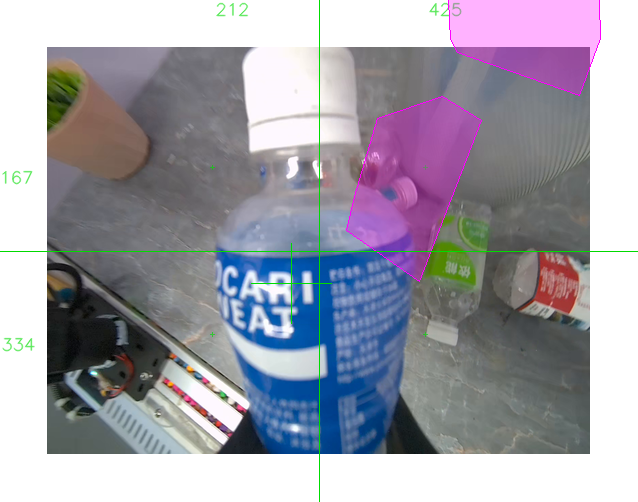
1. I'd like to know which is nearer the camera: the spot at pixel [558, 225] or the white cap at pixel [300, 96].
the white cap at pixel [300, 96]
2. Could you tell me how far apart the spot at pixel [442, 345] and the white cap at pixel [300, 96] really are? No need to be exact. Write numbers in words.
thirteen inches
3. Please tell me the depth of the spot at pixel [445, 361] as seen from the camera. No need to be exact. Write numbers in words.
eleven inches
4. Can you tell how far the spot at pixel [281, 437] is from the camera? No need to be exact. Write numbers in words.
two inches
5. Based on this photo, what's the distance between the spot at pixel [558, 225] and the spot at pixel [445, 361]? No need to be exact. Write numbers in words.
nine inches
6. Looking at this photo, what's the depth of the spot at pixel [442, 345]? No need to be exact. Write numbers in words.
eleven inches
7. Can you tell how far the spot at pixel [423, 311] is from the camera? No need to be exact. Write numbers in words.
twelve inches
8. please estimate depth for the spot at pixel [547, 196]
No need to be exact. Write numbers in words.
twelve inches
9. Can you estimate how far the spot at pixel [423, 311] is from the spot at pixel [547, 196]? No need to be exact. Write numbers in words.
nine inches
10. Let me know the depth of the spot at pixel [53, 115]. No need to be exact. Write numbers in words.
thirteen inches
